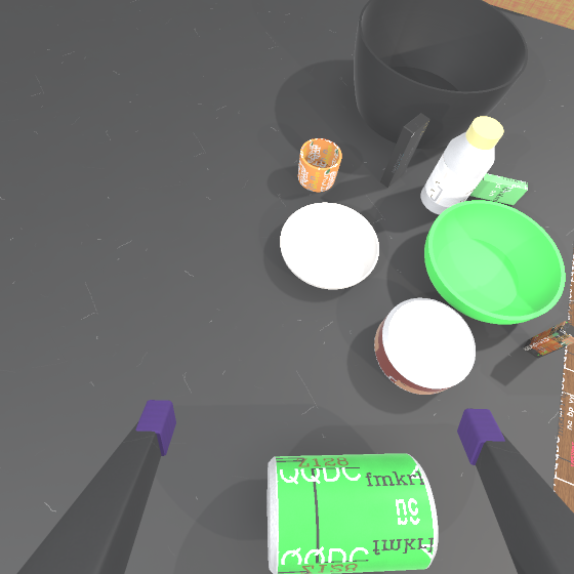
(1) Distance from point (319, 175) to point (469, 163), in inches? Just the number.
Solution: 5.9
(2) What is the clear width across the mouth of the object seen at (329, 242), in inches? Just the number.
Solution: 3.9
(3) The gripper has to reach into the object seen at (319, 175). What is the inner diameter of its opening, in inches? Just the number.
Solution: 1.6
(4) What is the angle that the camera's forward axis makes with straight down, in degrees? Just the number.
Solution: 26
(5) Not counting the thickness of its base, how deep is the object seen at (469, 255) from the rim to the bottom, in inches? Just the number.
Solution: 1.5
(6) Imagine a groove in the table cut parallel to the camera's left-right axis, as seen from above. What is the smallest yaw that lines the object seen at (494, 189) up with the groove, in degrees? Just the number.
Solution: 12
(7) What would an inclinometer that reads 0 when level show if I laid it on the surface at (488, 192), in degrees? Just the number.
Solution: 90
